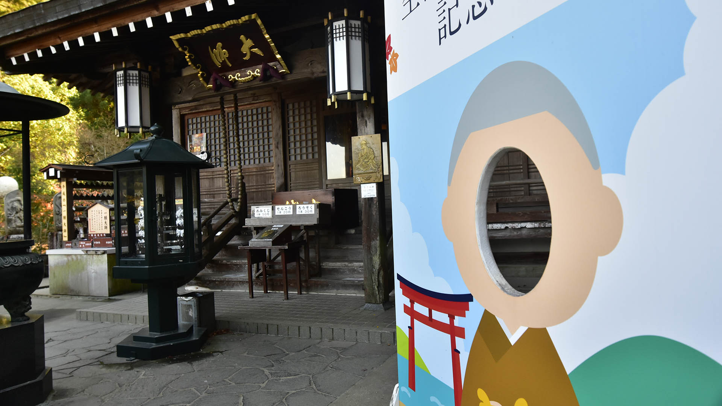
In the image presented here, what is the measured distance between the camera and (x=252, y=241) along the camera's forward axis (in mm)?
7750

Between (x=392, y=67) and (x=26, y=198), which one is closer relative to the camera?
(x=392, y=67)

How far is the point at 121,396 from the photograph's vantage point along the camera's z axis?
4297mm

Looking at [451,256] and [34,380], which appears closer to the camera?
[451,256]

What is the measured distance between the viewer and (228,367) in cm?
495

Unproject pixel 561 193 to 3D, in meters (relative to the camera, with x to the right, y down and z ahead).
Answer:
(0.66, -0.03, 1.49)

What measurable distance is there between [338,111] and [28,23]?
5675 millimetres

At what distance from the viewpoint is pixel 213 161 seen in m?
11.2

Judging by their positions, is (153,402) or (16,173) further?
(16,173)

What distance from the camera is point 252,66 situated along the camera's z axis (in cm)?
818

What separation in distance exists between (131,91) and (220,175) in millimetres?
2867

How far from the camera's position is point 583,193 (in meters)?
1.41

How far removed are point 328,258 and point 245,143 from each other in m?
3.85

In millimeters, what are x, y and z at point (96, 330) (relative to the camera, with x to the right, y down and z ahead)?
(-4017, 1933, 6914)

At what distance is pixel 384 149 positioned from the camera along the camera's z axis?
9.60 meters

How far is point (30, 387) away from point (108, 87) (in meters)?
8.13

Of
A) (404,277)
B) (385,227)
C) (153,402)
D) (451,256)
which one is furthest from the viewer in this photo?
(385,227)

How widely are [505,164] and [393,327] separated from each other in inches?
154

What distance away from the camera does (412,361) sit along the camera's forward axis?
100 inches

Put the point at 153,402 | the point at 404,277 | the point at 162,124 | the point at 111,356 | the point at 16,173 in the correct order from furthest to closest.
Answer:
1. the point at 16,173
2. the point at 162,124
3. the point at 111,356
4. the point at 153,402
5. the point at 404,277

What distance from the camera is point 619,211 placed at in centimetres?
129

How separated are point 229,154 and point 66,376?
21.7ft

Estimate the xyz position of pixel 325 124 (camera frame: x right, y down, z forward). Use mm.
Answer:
(-779, -1709, 9977)
